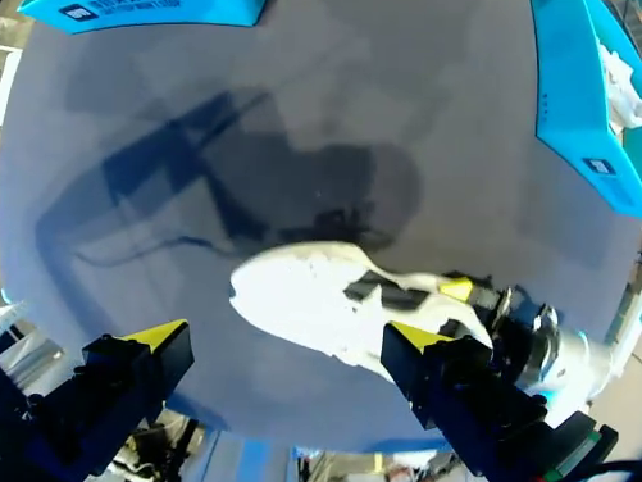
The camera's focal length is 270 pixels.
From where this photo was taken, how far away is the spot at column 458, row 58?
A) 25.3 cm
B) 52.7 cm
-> A) 25.3 cm
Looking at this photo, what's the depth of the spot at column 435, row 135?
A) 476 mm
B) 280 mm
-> B) 280 mm
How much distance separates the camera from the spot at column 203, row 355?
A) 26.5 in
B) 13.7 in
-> B) 13.7 in
